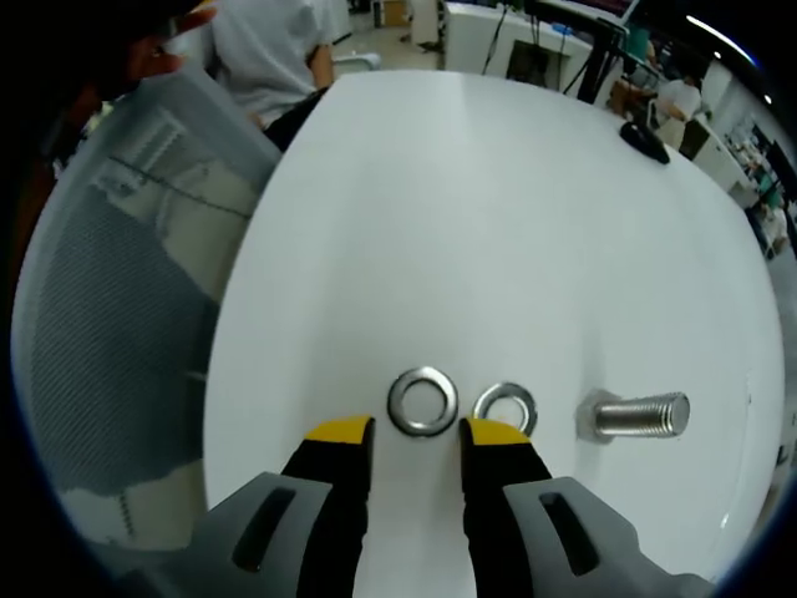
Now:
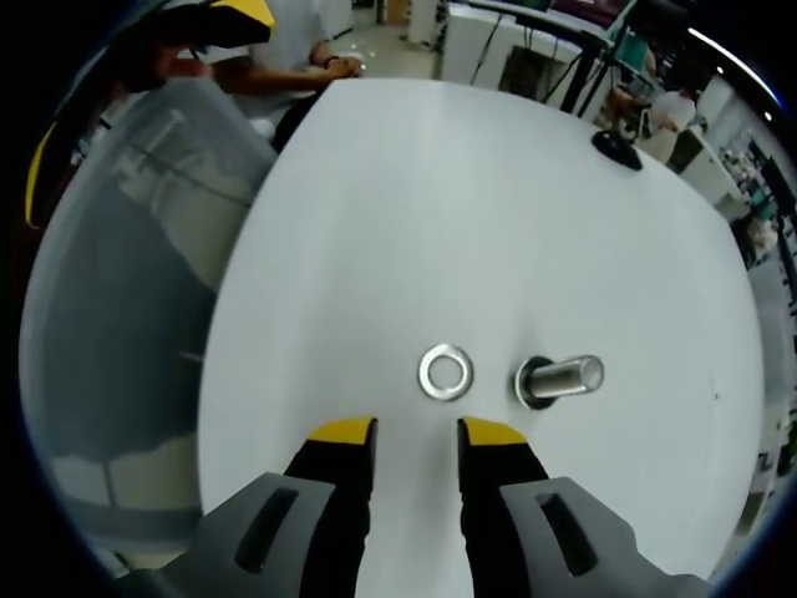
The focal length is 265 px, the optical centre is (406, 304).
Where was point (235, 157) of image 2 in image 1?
[233, 161]
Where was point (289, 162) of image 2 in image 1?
[292, 164]
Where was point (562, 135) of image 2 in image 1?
[588, 126]
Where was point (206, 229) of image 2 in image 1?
[203, 243]
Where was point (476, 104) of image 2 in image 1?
[495, 95]
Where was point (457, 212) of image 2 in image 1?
[493, 213]
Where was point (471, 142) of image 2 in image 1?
[497, 134]
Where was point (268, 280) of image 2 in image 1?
[272, 302]
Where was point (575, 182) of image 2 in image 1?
[609, 177]
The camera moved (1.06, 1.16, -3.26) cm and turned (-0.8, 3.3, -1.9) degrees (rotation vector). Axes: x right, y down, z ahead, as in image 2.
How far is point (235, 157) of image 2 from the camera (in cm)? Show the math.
In image 1: (233, 161)
Lens distortion: too large to triangulate
Depth by eye ≈ 20.6 cm
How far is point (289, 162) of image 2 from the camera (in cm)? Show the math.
In image 1: (292, 164)
Lens distortion: too large to triangulate
Depth by eye ≈ 22.4 cm
